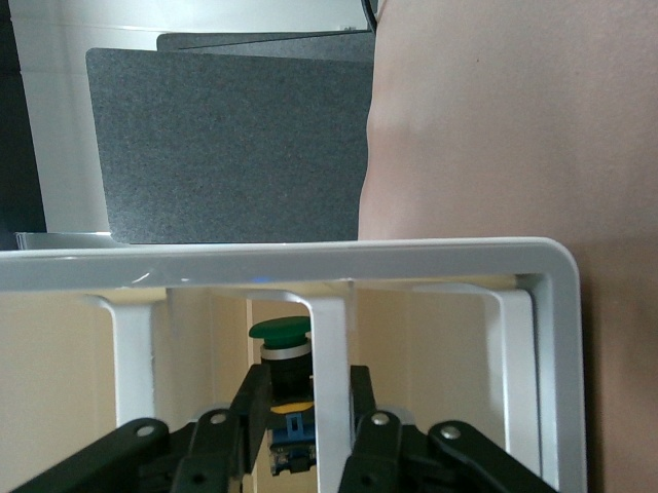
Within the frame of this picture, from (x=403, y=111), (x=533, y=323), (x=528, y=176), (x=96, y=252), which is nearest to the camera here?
(x=96, y=252)

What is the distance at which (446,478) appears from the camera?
0.10 m

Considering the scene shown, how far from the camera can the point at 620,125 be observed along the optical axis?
13.1cm

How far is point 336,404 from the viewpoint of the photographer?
13.5 cm

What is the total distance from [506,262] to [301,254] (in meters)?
0.07

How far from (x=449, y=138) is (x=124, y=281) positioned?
0.724ft

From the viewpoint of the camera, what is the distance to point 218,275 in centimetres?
12.5

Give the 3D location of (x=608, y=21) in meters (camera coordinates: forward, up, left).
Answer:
(0.136, 0.079, -0.095)

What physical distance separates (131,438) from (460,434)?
0.290ft

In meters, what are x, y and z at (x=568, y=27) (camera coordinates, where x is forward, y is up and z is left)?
(0.155, 0.088, -0.092)

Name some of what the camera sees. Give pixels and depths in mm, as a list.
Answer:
- green-capped button [280,331]: 206 mm

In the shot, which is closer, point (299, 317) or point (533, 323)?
point (533, 323)

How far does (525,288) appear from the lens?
0.477 ft

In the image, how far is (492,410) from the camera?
0.15 m

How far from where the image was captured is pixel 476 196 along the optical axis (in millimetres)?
231

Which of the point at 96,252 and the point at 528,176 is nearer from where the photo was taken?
the point at 96,252

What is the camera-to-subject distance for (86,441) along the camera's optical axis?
0.22 m

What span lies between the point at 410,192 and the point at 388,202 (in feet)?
0.25
